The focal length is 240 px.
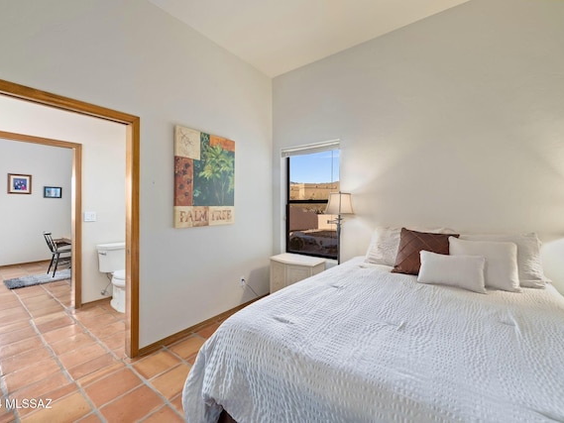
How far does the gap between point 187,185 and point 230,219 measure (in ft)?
2.14

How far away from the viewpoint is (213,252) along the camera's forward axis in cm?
270

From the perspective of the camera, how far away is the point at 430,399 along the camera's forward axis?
72cm

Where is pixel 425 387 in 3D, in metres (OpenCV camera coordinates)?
(0.45, 0.55, 0.76)

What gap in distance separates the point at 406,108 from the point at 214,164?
6.83 feet

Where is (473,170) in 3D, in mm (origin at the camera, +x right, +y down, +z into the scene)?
(1700, -362, 2158)

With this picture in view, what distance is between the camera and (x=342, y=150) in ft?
9.39

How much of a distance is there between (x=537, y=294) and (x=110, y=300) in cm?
433

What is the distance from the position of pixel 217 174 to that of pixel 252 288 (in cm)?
154

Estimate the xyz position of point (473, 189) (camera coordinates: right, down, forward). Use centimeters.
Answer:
(170, -19, 216)

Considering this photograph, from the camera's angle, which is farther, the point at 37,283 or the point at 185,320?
the point at 37,283

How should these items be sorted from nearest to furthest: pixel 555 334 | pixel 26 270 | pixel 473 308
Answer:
pixel 555 334 < pixel 473 308 < pixel 26 270

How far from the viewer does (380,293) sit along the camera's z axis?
155cm

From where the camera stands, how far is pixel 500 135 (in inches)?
80.6

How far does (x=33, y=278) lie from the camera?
4.05 m

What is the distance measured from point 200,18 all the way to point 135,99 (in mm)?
1042

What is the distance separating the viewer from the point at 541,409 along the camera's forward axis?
0.67m

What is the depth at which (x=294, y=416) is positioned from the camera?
925mm

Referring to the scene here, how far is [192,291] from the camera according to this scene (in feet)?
8.18

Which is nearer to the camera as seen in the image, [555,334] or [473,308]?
[555,334]

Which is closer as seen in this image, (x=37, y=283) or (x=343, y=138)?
(x=343, y=138)

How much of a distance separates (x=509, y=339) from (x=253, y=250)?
8.40ft

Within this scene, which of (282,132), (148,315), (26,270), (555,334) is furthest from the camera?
(26,270)
